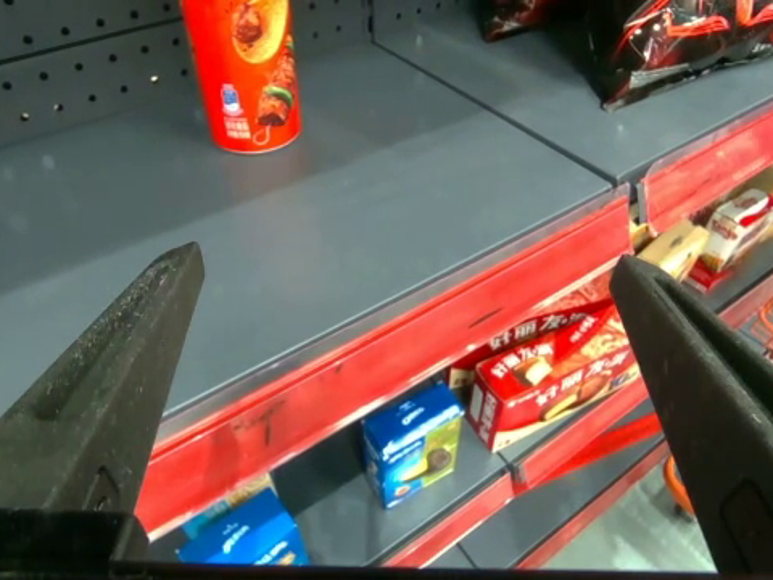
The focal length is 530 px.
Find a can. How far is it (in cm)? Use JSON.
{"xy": [239, 29], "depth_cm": 29.9}
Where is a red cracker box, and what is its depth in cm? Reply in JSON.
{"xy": [561, 371], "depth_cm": 61.4}
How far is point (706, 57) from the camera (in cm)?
40.1
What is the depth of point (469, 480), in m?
0.64
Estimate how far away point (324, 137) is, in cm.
38.0
